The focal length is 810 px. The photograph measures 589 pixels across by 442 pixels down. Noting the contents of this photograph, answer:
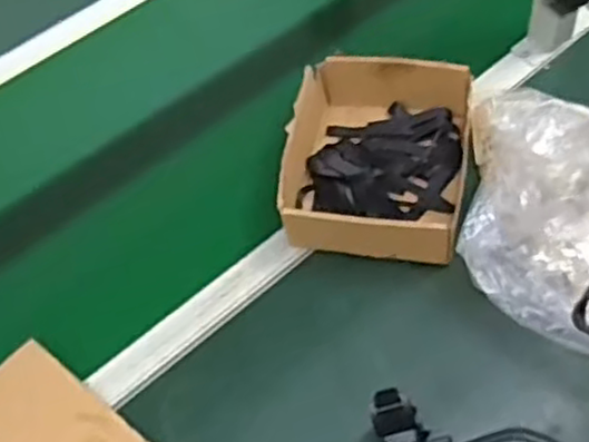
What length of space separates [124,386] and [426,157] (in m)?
0.394

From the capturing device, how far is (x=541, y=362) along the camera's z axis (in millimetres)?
774

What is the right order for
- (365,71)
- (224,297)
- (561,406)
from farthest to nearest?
(365,71) > (224,297) > (561,406)

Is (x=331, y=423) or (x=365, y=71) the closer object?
(x=331, y=423)

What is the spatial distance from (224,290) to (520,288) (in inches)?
11.73

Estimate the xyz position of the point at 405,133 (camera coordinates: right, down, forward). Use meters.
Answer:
(0.129, -0.102, 0.926)

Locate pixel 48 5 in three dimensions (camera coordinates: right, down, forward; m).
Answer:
(-0.348, -0.309, 1.178)

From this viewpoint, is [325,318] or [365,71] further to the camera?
[365,71]

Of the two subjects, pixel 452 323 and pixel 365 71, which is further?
pixel 365 71

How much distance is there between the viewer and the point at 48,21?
1176 millimetres

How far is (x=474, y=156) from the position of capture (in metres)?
0.903

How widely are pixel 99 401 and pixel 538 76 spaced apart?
0.626m

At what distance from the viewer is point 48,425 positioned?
79.3 centimetres

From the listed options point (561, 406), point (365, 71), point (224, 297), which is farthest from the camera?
point (365, 71)

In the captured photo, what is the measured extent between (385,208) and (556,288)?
0.209 meters

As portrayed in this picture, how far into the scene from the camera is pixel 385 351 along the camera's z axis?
78.5 cm

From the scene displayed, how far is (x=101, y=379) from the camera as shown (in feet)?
2.680

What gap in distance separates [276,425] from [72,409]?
192mm

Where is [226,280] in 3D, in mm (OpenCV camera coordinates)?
(-68, 59, 850)

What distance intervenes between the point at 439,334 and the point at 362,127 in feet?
0.908

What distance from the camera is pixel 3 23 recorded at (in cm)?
115.8

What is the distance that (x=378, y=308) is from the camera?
0.806 m

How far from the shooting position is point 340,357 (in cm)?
78.5
